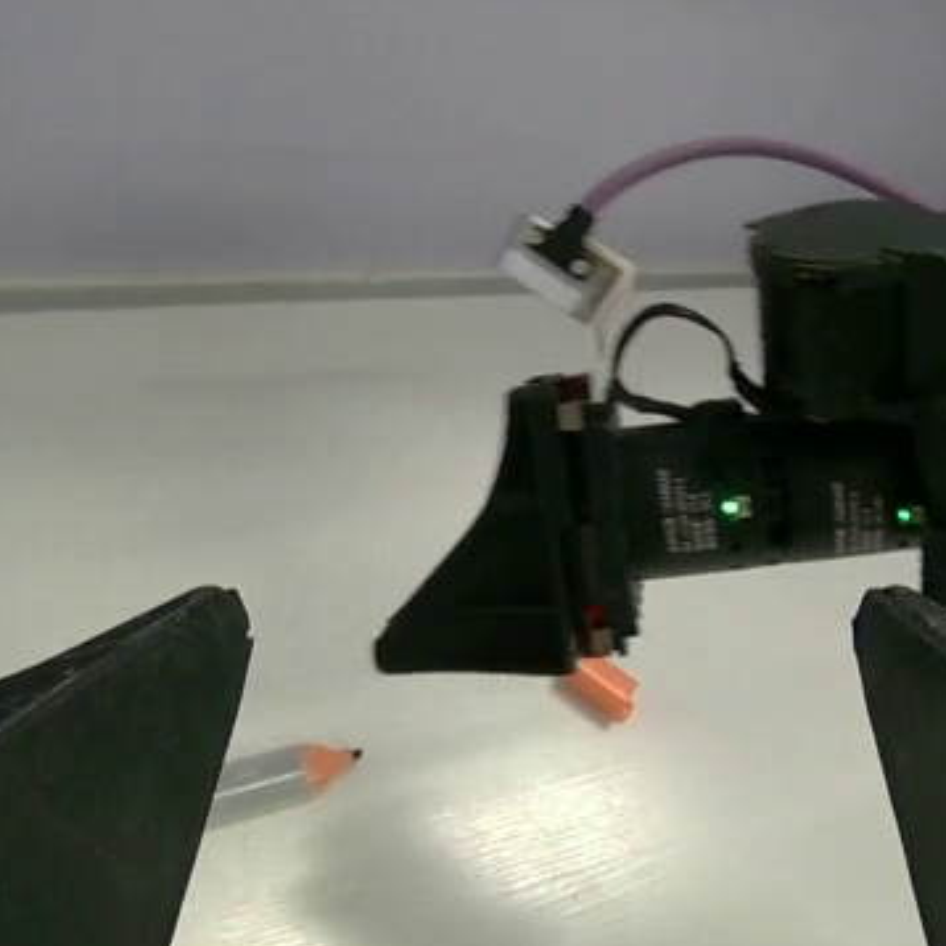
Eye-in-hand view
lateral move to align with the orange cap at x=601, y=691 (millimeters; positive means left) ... -13
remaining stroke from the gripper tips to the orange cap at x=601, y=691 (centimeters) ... 18.5
